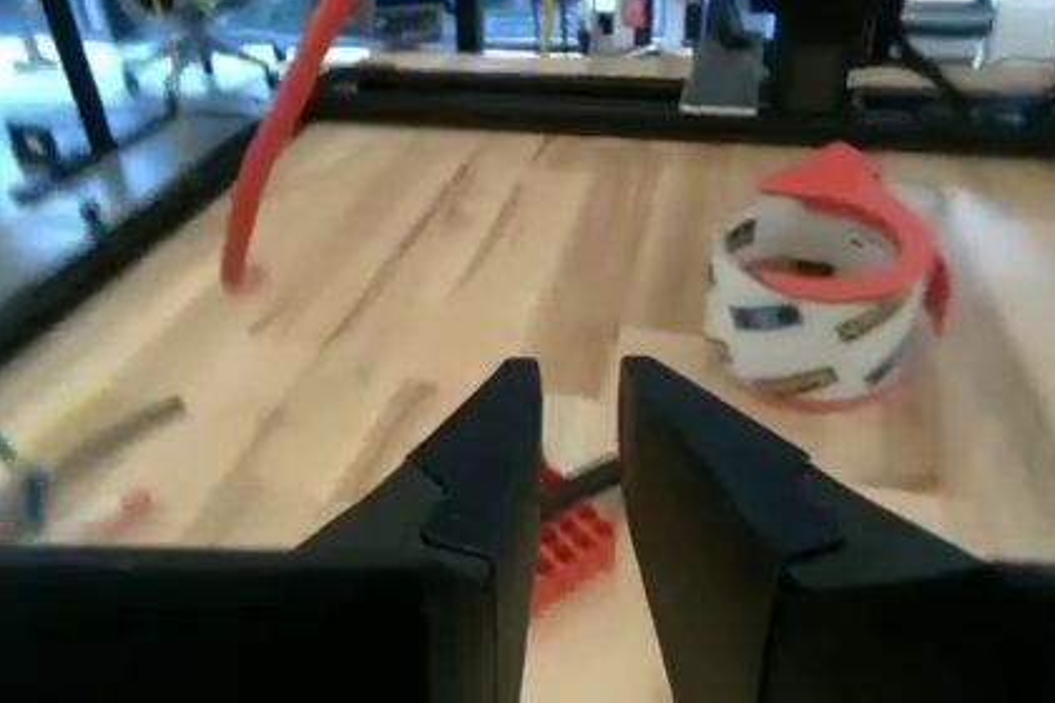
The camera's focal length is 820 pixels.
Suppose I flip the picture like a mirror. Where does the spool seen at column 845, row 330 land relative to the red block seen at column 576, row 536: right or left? left
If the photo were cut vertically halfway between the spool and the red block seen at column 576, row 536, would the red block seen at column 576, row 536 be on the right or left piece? left
